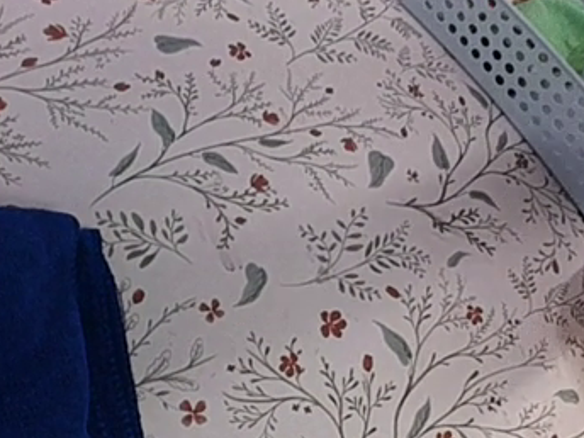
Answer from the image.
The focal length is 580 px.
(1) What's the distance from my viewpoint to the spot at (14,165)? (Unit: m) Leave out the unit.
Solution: 0.290
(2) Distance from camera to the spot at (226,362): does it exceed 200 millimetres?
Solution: yes
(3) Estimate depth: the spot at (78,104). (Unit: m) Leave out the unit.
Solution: 0.325
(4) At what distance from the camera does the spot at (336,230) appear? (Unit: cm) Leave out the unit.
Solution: 34.8
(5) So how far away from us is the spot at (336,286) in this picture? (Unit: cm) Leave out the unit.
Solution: 32.8
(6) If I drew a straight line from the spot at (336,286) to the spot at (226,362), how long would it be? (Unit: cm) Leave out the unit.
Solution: 8.2
